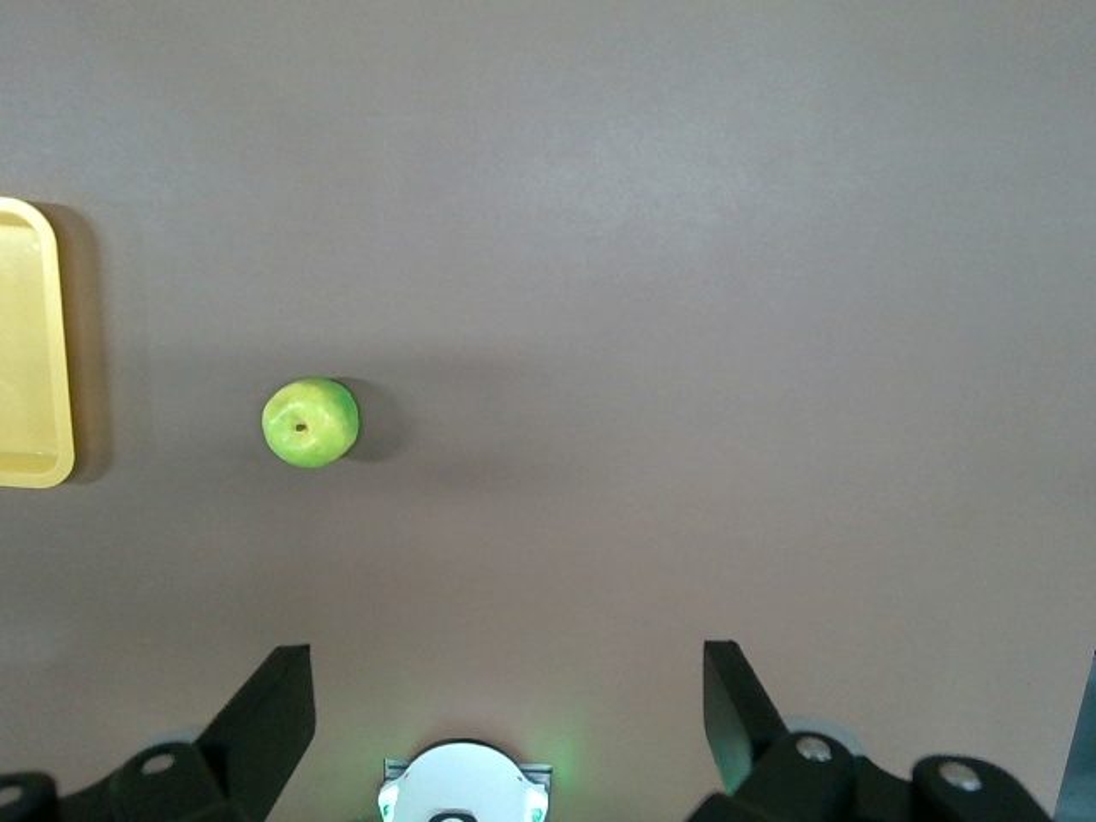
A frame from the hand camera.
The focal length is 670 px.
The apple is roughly 8.1cm across.
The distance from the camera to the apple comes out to 57.3cm.
